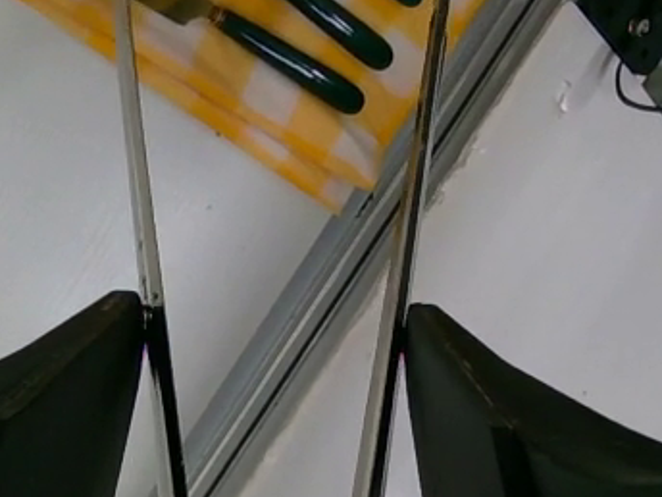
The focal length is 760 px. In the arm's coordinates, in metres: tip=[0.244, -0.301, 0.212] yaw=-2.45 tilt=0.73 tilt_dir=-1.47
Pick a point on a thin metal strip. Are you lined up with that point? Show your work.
Thin metal strip: at (289, 351)
Where the gripper would land if lowered straight down: (81, 142)
Error right in the image: about 0.101 m
Error up in the image: about -0.121 m
Image right, in the arm's axes = (cos(yaw), sin(yaw)) = (cos(-2.45), sin(-2.45)) = (-0.770, -0.638)
Image up, in the arm's axes = (-sin(yaw), cos(yaw)) = (0.638, -0.770)
Move = error right * image right + error up * image up = 0.101 * (-0.770, -0.638) + (-0.121) * (0.638, -0.770) = (-0.155, 0.029) m
Goal = tip + move = (0.244, -0.301) + (-0.155, 0.029) = (0.089, -0.272) m
Length of the move = sqrt((-0.155)^2 + 0.029^2) = 0.158 m
Lined up (within 0.02 m)? 0.158 >= 0.02, so no
